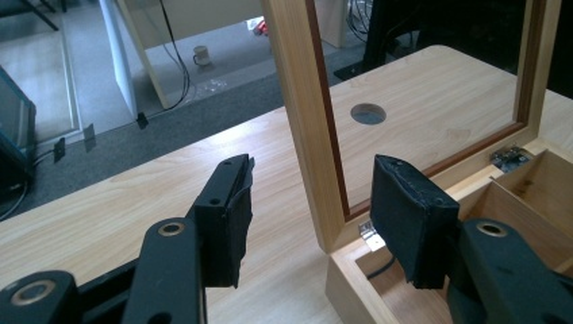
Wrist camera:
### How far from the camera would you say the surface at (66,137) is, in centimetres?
144.4 cm

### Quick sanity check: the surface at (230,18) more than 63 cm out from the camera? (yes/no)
Yes

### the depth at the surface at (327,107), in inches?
6.4 in

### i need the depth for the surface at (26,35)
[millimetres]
2315 mm

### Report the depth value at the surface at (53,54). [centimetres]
207.9 cm

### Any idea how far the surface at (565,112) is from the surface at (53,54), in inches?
107.9 in

